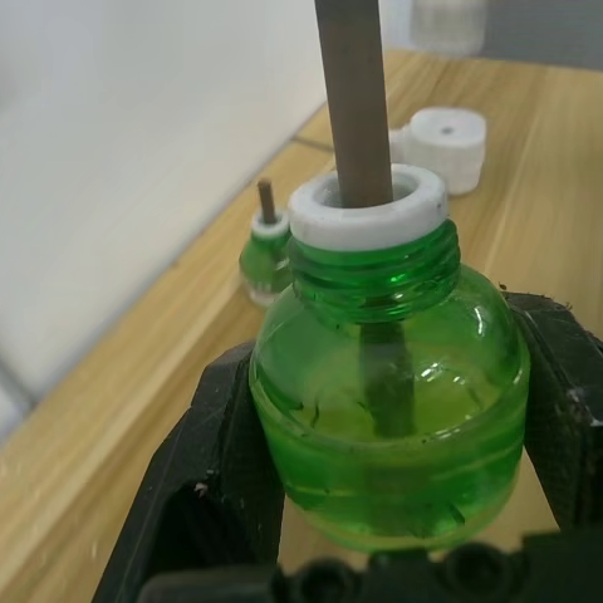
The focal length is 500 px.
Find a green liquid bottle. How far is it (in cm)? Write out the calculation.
Pixel: (390, 364)
Edges: (255, 402), (513, 321)
Apparent span = sqrt((513 - 255)**2 + (402 - 321)**2) = 270 px
True span ~ 4.1 cm
Depth = focal length * true span / apparent span = 500 * 4.1 / 270 = 7.6 cm
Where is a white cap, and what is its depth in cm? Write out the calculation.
Pixel: (323, 225)
Edges: (289, 219), (446, 199)
Apparent span = sqrt((446 - 289)**2 + (219 - 199)**2) = 158 px
True span ~ 2.2 cm
Depth = focal length * true span / apparent span = 500 * 2.2 / 158 = 7.0 cm
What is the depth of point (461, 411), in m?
0.070
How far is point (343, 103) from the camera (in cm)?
6.6
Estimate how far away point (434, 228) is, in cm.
6.8
